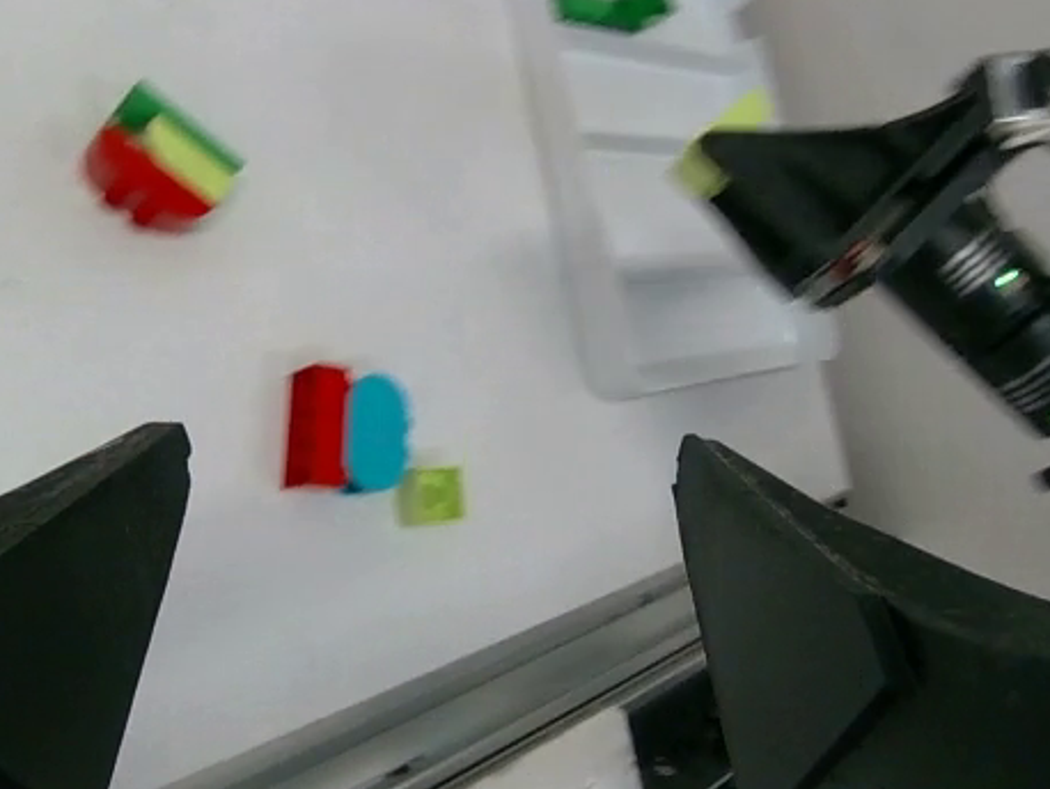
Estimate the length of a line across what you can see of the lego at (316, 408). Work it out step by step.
Physical span ≈ 6.1 cm
Edge pixels: (315, 485), (318, 366)
Span in the image = sqrt((318 - 315)^2 + (485 - 366)^2) = 119 px
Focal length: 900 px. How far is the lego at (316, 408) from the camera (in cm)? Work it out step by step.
Distance = focal length * physical span / span in the image = 900 * 6.1 / 119 = 46.1 cm
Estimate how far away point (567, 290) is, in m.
0.631
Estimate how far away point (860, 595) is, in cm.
8.0
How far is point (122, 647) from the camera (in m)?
0.123
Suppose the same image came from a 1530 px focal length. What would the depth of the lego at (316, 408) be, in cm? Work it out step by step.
Distance = focal length * physical span / span in the image = 1530 * 6.1 / 119 = 78.4 cm
